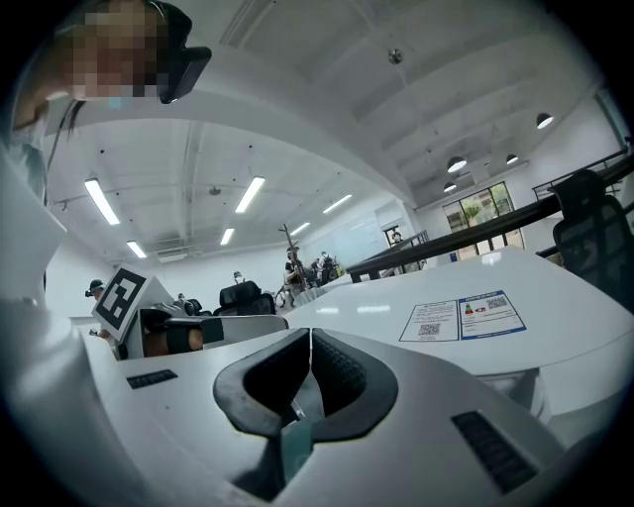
Query: i need the depth for the spot at (x=344, y=186)
Result: approx. 4.4 meters
Query: Range to the spot at (x=212, y=147)?
Result: approx. 1.9 meters
Query: Could you figure out which of the spot at (x=267, y=166) and the spot at (x=317, y=125) is farther away?
Result: the spot at (x=267, y=166)
Query: Give me the depth of the spot at (x=221, y=151).
Result: approx. 2.1 meters
Query: Distance of the spot at (x=345, y=150) from the lens?
Result: approx. 1.4 meters
Query: Need depth of the spot at (x=429, y=246) from the camera.
Result: approx. 0.6 meters
